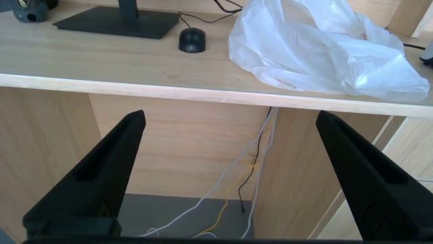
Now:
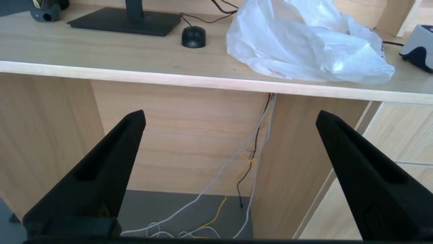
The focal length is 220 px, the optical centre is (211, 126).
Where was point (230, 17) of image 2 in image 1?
[232, 16]
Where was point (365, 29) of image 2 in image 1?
[383, 32]
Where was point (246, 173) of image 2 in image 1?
[248, 178]
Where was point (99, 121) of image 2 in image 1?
[94, 125]
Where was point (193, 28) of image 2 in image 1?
[192, 31]
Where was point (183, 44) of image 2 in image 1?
[180, 48]
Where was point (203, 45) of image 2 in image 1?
[203, 49]
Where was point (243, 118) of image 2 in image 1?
[245, 121]
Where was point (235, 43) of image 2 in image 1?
[238, 48]
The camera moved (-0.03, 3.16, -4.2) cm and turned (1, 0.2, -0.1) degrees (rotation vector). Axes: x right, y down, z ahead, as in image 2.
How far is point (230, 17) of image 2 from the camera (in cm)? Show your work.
Same point in image 1: (232, 16)
Lens distortion: small
Without the rotation = (232, 16) rotated by (-1, -0.2, 0.1) degrees = (231, 21)
Shift in y = 21 - 17 = 4 px, too small to triangulate
Depth ~ 68.7 cm
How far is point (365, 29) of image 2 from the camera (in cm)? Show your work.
Same point in image 1: (383, 32)
Lens distortion: too large to triangulate
Depth ~ 42.4 cm
